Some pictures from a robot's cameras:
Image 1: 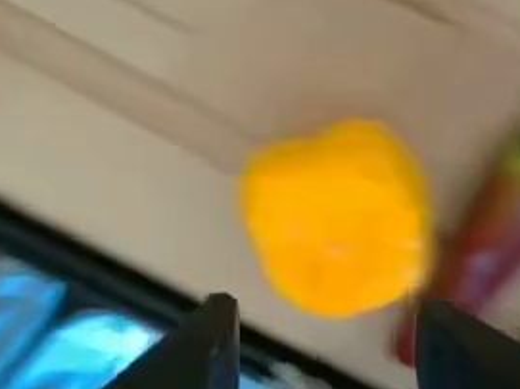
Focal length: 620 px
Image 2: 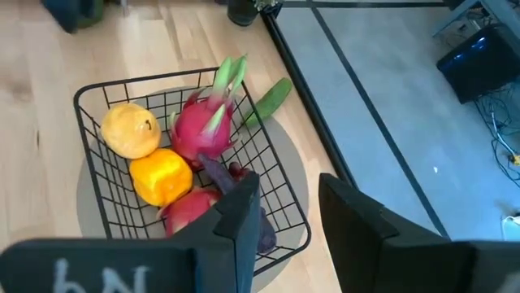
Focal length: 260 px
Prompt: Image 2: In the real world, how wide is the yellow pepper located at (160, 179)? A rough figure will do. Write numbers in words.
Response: Three inches

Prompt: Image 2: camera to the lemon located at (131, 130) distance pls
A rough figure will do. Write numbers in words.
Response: Thirteen inches

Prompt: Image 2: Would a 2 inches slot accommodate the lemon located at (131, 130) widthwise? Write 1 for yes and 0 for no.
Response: 0

